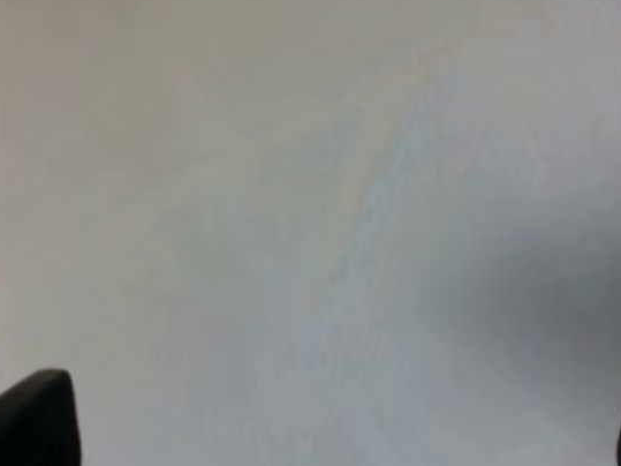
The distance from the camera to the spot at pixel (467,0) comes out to 0.40 meters.
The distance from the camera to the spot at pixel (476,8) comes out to 0.40 meters.
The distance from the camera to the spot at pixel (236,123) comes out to 0.40 meters.
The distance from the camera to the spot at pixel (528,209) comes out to 0.39 meters.
